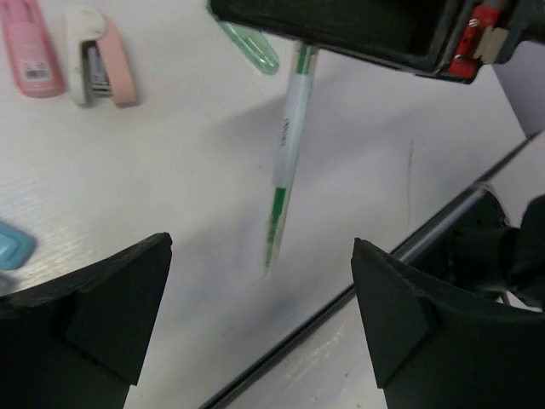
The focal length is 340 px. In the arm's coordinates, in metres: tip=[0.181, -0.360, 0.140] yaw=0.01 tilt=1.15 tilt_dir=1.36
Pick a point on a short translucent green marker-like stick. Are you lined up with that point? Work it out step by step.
Short translucent green marker-like stick: pixel (305, 54)
Where the gripper would land, going straight down: (194, 259)
Gap right in the image ≈ 0.002 m
Gap up in the image ≈ 0.071 m
Image right, in the arm's axes = (cos(yaw), sin(yaw)) = (cos(0.01), sin(0.01)) = (1.000, 0.010)
Image up, in the arm's axes = (-sin(yaw), cos(yaw)) = (-0.010, 1.000)
Move = gap right × image right + gap up × image up = 0.002 × (1.000, 0.010) + 0.071 × (-0.010, 1.000) = (0.001, 0.071) m
Goal = tip + move = (0.181, -0.360) + (0.001, 0.071) = (0.182, -0.289) m
Distance to move = √(0.001² + 0.071²) = 0.071 m
Lined up (within 0.02 m)? 0.071 ≥ 0.02, so no
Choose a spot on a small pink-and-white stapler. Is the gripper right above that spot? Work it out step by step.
Small pink-and-white stapler: pixel (99, 72)
Where the gripper would land, going straight down: (194, 259)
Gap right in the image ≈ -0.080 m
Gap up in the image ≈ 0.127 m
Image right, in the arm's axes = (cos(yaw), sin(yaw)) = (cos(0.01), sin(0.01)) = (1.000, 0.010)
Image up, in the arm's axes = (-sin(yaw), cos(yaw)) = (-0.010, 1.000)
Move = gap right × image right + gap up × image up = -0.080 × (1.000, 0.010) + 0.127 × (-0.010, 1.000) = (-0.081, 0.126) m
Goal = tip + move = (0.181, -0.360) + (-0.081, 0.126) = (0.100, -0.234) m
Distance to move = √((-0.081)² + 0.126²) = 0.150 m
Lined up (within 0.02 m)? 0.150 ≥ 0.02, so no
